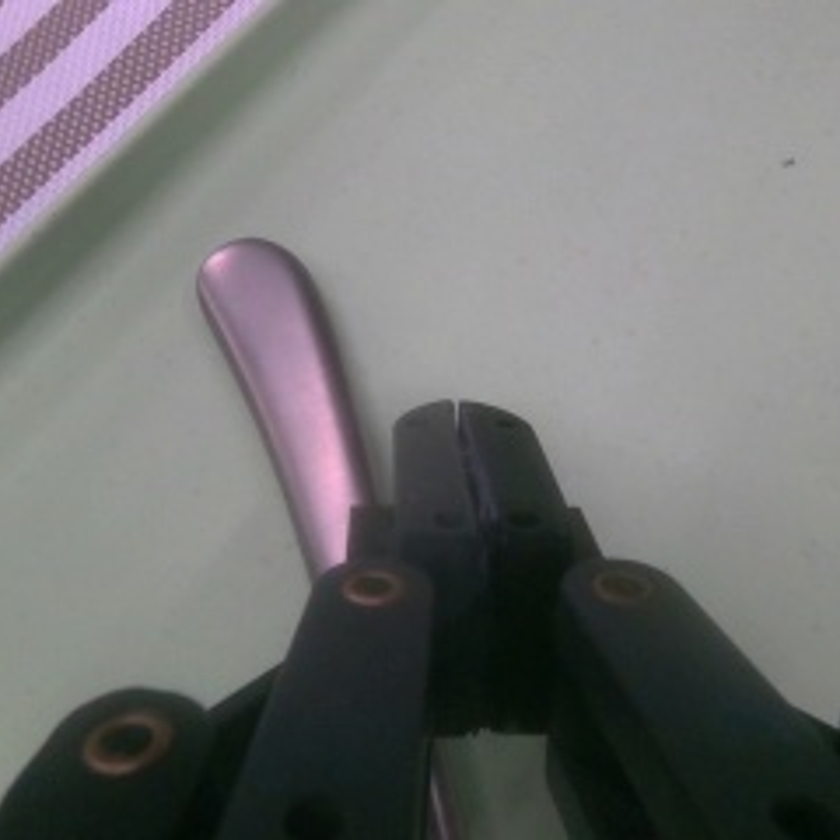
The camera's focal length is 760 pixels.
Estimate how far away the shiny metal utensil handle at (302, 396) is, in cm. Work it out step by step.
Real span ≈ 1.5 cm
Edge pixels: (257, 415), (345, 379)
Apparent span = √((345 - 257)² + (415 - 379)²) = 95 px
Depth = focal length × real span / apparent span = 760 × 1.5 / 95 = 12.0 cm
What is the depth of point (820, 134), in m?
0.135
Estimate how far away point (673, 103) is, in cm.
13.9
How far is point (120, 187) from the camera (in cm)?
13.2
